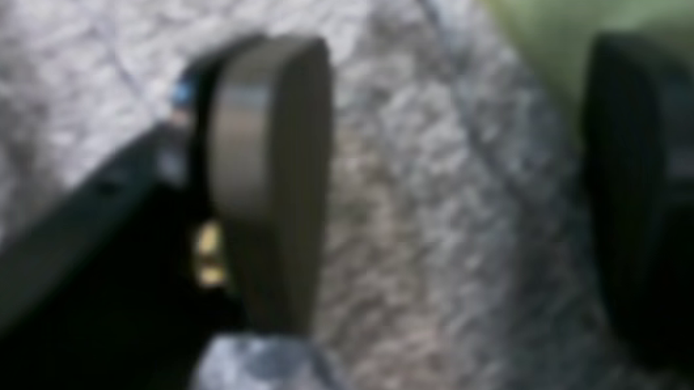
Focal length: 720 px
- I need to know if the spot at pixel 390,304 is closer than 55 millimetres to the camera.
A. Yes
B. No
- B.
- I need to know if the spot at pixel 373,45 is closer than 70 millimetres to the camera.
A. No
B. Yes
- A.
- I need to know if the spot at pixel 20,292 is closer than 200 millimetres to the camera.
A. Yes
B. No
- A.
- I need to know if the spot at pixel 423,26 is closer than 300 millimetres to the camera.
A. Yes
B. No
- A.
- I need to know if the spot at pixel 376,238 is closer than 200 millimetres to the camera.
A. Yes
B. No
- A.
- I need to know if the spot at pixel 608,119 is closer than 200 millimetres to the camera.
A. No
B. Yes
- B.
